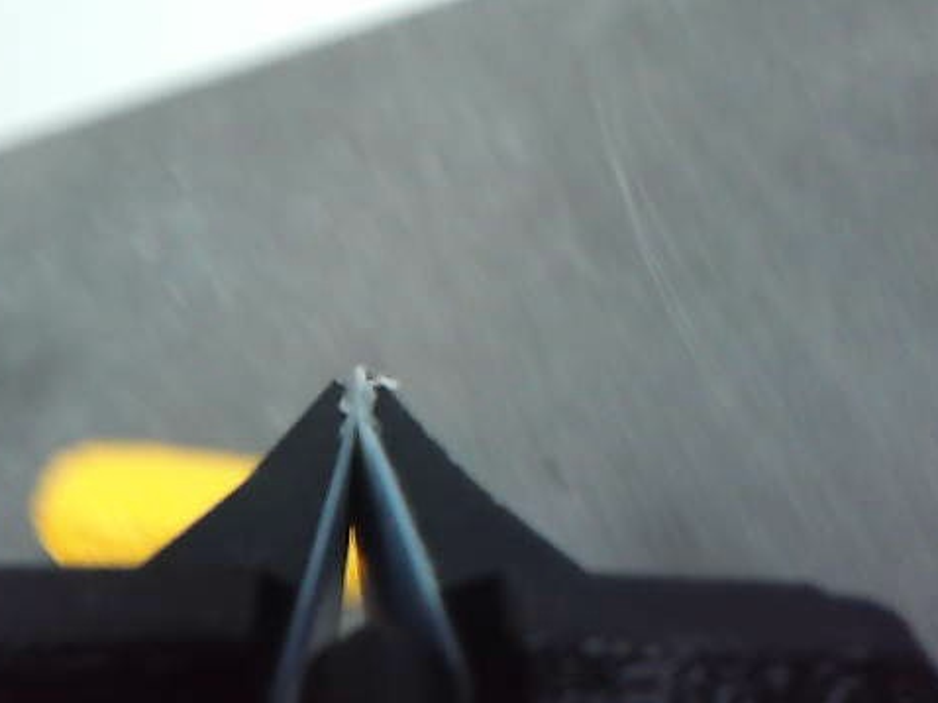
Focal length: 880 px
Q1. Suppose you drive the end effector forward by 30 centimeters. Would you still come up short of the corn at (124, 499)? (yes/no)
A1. No

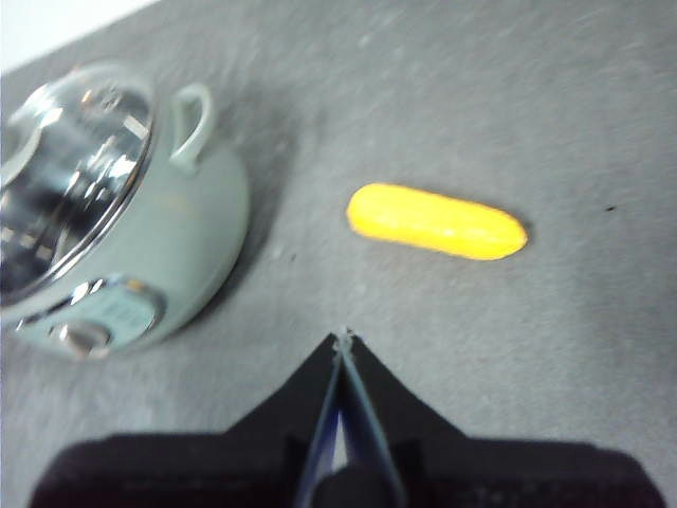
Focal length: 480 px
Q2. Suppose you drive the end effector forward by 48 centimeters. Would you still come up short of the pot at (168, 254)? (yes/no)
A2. No

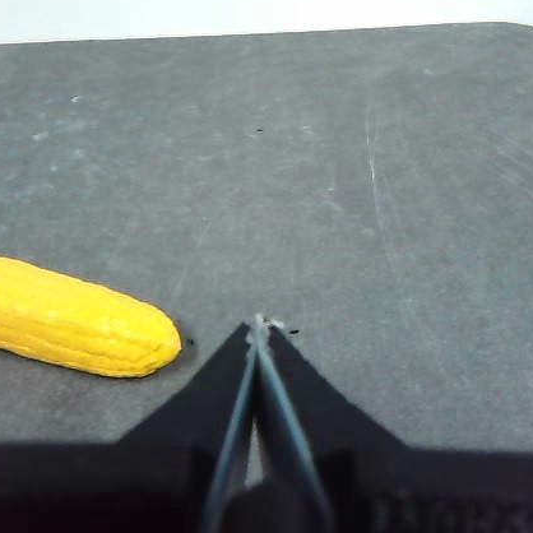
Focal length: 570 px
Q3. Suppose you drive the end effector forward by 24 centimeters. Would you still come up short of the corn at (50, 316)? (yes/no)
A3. No

